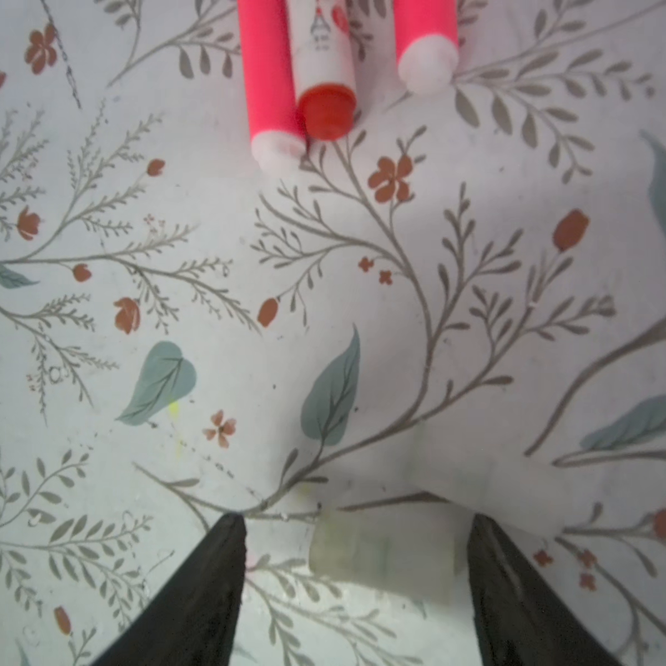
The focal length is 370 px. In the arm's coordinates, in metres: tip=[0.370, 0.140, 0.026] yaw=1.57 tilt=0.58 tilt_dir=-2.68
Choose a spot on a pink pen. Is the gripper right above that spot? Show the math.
Pink pen: pixel (277, 132)
Spot straight below the gripper: (363, 516)
Gap right in the picture ≈ -0.019 m
Gap up in the picture ≈ 0.098 m
Picture right, in the arm's axes = (cos(yaw), sin(yaw)) = (cos(1.57), sin(1.57)) = (0.001, 1.000)
Picture up, in the arm's axes = (-sin(yaw), cos(yaw)) = (-1.000, 0.001)
Move = gap right × picture right + gap up × picture up = -0.019 × (0.001, 1.000) + 0.098 × (-1.000, 0.001) = (-0.098, -0.019) m
New position = tip + move = (0.370, 0.140) + (-0.098, -0.019) = (0.272, 0.121) m
Distance to move = √((-0.098)² + (-0.019)²) = 0.100 m
Lined up (within 0.02 m)? 0.100 ≥ 0.02, so no
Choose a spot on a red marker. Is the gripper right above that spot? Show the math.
Red marker: pixel (321, 49)
Spot straight below the gripper: (363, 516)
Gap right in the picture ≈ -0.006 m
Gap up in the picture ≈ 0.115 m
Picture right, in the arm's axes = (cos(yaw), sin(yaw)) = (cos(1.57), sin(1.57)) = (0.001, 1.000)
Picture up, in the arm's axes = (-sin(yaw), cos(yaw)) = (-1.000, 0.001)
Move = gap right × picture right + gap up × picture up = -0.006 × (0.001, 1.000) + 0.115 × (-1.000, 0.001) = (-0.115, -0.006) m
New position = tip + move = (0.370, 0.140) + (-0.115, -0.006) = (0.255, 0.134) m
Distance to move = √((-0.115)² + (-0.006)²) = 0.115 m
Lined up (within 0.02 m)? 0.115 ≥ 0.02, so no
